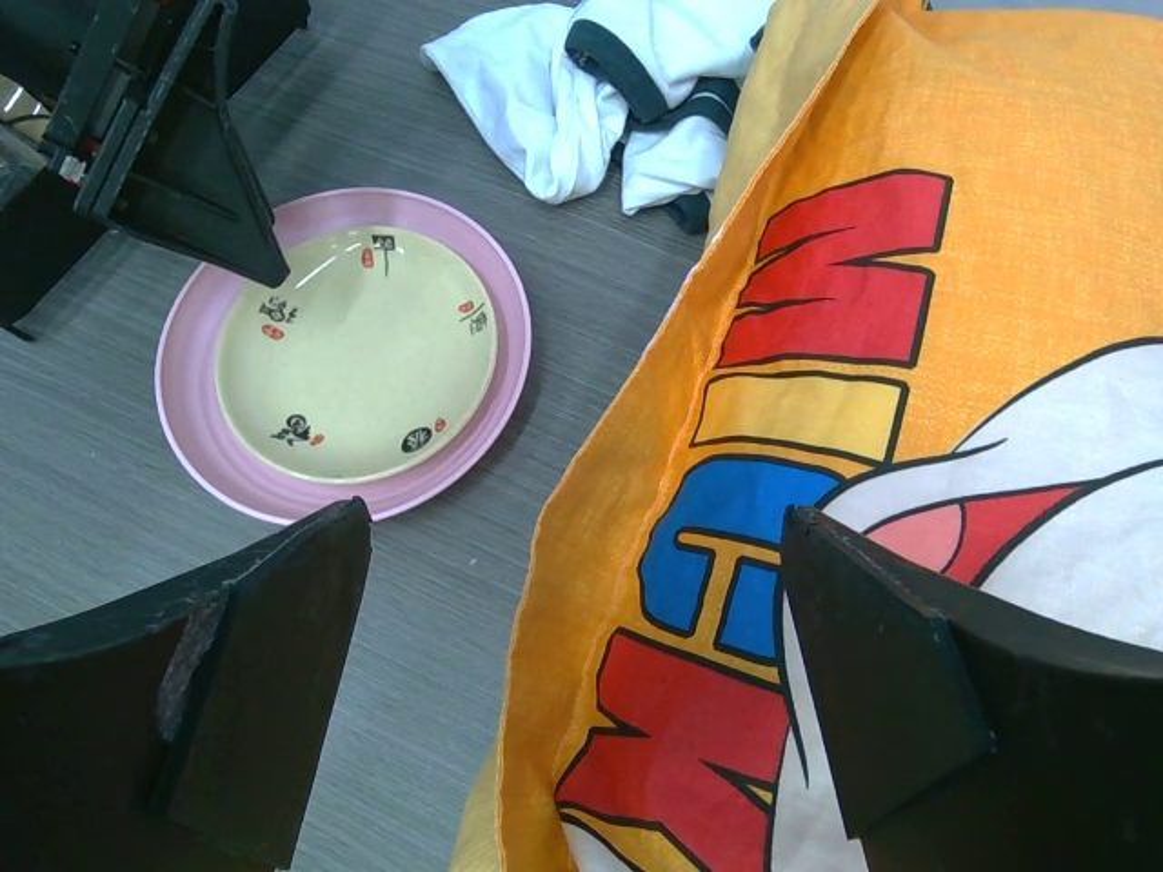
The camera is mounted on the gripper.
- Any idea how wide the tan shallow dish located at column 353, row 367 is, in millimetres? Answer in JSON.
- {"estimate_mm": 150}
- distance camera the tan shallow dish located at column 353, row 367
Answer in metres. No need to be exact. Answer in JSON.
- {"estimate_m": 0.39}
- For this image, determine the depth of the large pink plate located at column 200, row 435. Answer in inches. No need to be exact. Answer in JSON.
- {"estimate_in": 14}
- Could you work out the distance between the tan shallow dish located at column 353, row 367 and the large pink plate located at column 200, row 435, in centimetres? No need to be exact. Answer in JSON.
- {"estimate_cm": 8}
